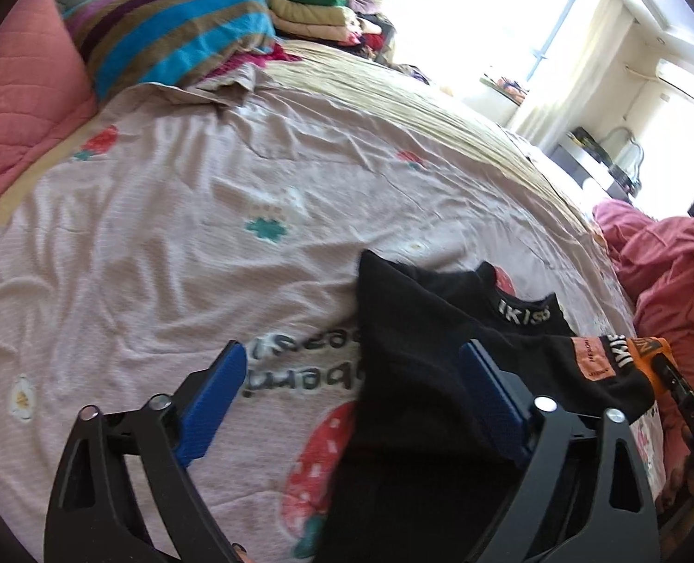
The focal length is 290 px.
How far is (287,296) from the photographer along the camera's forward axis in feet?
0.697

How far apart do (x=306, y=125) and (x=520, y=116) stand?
265.7 cm

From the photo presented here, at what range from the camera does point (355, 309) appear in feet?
0.742

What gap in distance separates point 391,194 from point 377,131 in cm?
17.3

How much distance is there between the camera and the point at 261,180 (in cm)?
28.3

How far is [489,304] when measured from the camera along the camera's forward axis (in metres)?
0.282

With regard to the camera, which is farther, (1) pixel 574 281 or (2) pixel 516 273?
(1) pixel 574 281

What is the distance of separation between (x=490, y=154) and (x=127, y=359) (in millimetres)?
931

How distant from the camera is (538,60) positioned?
5.746 feet

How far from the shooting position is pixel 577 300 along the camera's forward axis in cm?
39.2

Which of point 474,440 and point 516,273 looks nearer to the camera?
point 474,440

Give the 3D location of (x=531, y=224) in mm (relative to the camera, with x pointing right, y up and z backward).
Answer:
(370, 110, -476)

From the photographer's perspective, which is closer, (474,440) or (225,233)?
(474,440)

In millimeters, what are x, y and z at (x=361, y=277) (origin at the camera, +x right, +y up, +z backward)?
(11, 3, -218)

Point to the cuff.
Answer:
(648,349)

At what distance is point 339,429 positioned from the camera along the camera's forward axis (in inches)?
6.46

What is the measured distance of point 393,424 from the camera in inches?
6.34

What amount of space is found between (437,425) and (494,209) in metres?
0.416
